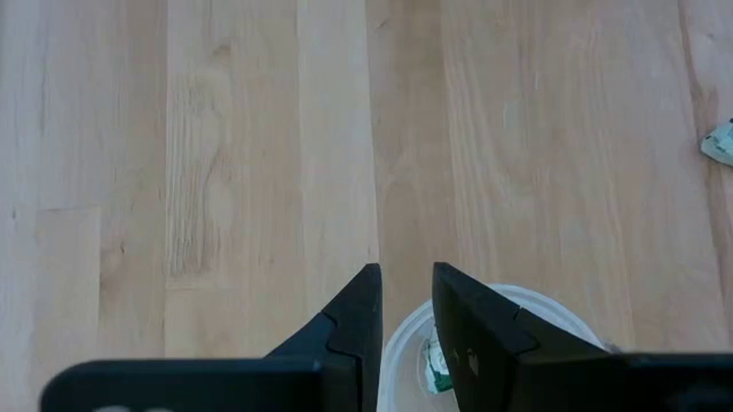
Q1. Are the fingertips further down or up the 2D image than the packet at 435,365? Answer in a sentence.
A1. The fingertips are further up in the 2D image.

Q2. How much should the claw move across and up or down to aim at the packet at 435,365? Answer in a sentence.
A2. In the wrist camera view, aligning the jaws with the packet at 435,365 takes a move of 1.0 inches to the right and 3.8 inches down.

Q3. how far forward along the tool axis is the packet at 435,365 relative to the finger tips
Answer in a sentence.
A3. To be level with the packet at 435,365, the gripper must still advance 2.6 inches.

